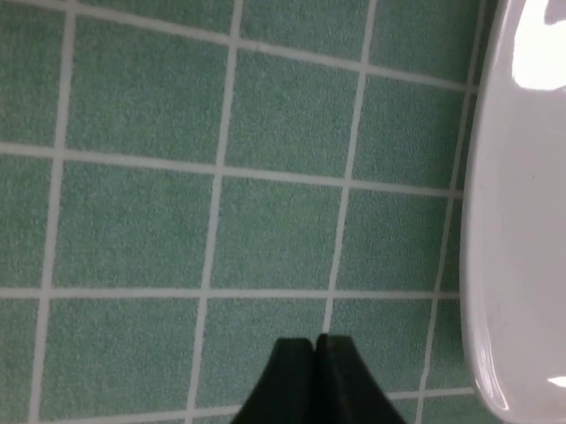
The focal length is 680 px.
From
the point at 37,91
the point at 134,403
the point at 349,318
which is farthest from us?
the point at 349,318

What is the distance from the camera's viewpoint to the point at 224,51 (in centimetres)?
20.2

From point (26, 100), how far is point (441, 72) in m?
0.140

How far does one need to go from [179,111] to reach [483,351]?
0.457 feet

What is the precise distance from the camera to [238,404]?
0.726 ft

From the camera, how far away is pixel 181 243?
8.04 inches

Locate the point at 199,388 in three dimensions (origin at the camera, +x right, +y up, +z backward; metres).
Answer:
(-0.026, -0.056, -0.214)

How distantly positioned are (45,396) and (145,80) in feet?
0.308

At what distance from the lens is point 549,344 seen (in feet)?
0.904

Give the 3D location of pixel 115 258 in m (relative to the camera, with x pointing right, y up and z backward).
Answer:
(-0.048, -0.014, -0.196)

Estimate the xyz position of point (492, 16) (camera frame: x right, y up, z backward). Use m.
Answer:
(0.077, 0.072, -0.249)

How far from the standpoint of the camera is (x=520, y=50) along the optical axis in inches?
9.65

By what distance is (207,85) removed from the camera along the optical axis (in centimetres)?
20.1

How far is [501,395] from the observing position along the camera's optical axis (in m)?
0.261

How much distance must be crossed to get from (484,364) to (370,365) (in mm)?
42

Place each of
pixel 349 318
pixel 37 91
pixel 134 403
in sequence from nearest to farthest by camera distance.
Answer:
pixel 37 91 < pixel 134 403 < pixel 349 318

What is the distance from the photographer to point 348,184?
0.753 feet

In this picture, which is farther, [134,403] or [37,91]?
[134,403]

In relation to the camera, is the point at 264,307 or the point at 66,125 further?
the point at 264,307

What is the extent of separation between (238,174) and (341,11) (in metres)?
0.063

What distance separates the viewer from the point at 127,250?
197 millimetres

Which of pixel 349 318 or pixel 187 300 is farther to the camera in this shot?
pixel 349 318

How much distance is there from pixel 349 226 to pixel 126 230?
77 mm
